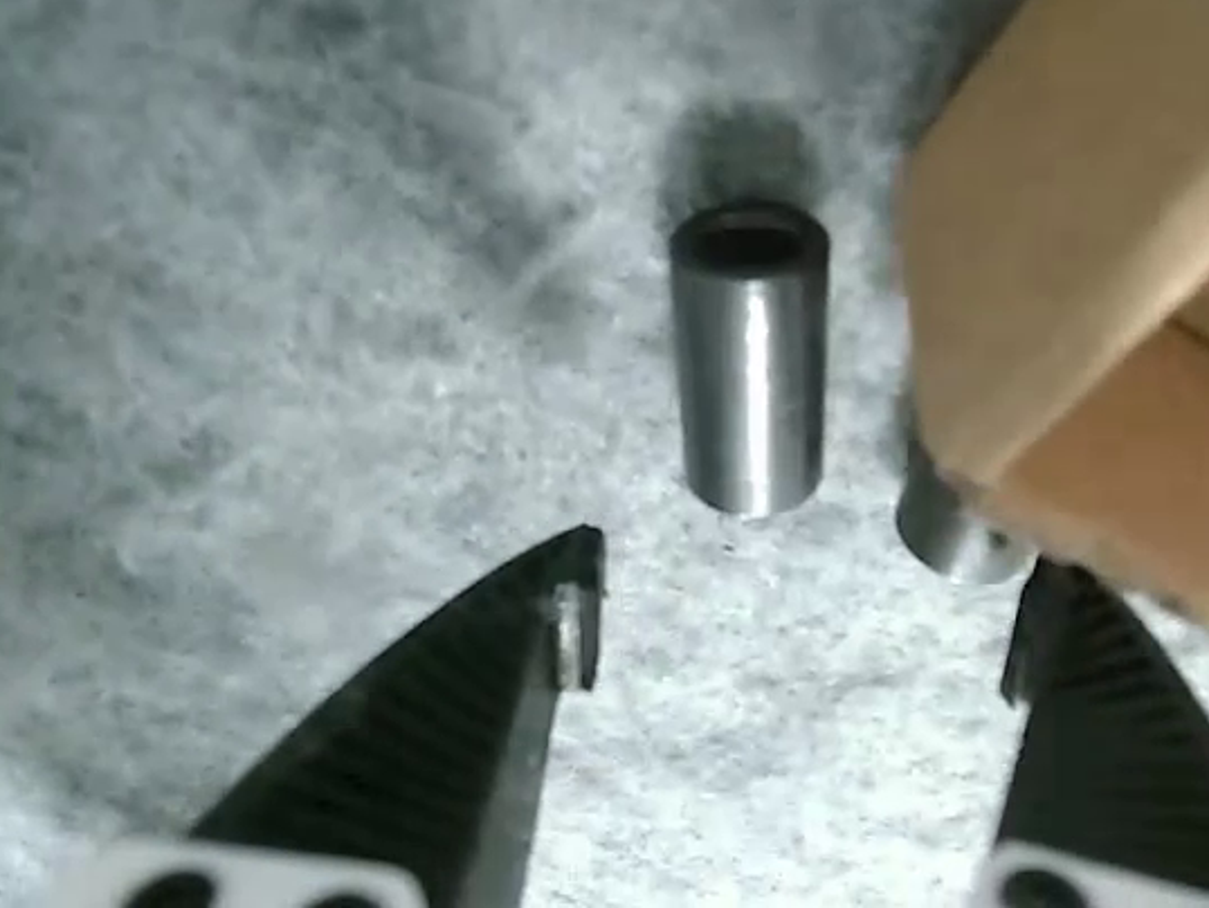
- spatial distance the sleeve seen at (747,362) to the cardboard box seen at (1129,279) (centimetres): 5.3
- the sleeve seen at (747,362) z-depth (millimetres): 115
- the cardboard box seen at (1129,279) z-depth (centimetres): 6.7
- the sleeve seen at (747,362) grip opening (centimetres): 1.8
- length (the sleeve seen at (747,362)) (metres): 0.040
